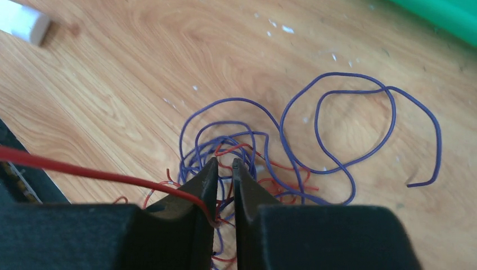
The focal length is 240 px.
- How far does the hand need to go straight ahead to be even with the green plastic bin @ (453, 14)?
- 3.7 cm
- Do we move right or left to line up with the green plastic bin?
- right
